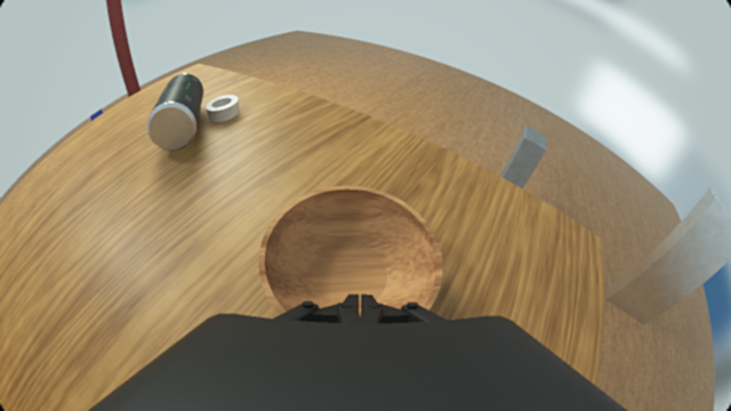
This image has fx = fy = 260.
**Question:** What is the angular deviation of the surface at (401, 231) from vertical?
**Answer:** 42°

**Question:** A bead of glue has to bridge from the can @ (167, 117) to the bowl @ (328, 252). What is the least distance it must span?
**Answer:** 19 centimeters

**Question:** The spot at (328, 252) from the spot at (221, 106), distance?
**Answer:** 29 centimeters

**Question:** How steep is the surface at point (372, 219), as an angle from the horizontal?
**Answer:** 42°

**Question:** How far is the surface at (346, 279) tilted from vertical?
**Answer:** 90°

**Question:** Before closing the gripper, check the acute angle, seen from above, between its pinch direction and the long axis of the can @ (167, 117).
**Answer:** 65°

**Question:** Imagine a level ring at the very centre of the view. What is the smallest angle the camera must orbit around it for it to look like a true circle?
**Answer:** 42°

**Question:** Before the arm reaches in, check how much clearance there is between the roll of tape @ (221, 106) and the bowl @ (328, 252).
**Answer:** 22 centimeters

